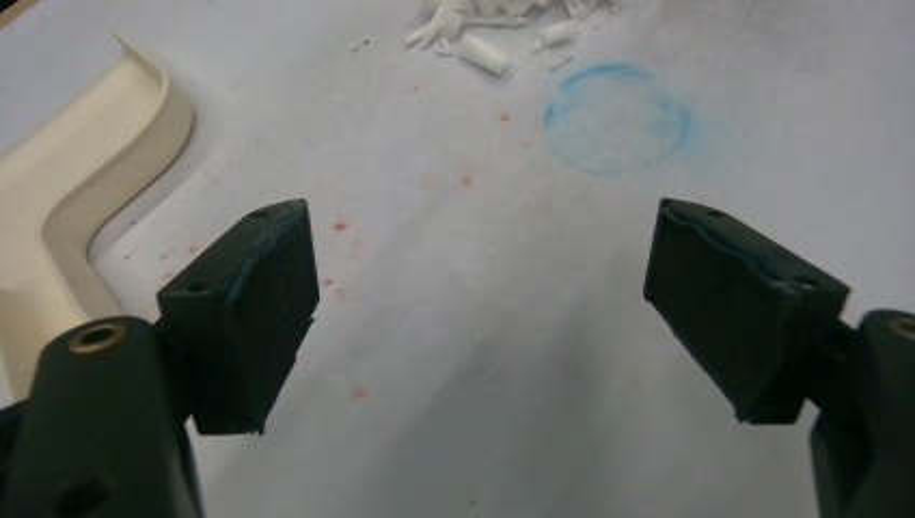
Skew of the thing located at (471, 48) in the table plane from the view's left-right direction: 51 degrees
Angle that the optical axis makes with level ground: 58 degrees
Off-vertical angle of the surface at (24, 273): 86 degrees
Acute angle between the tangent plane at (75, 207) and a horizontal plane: 89 degrees
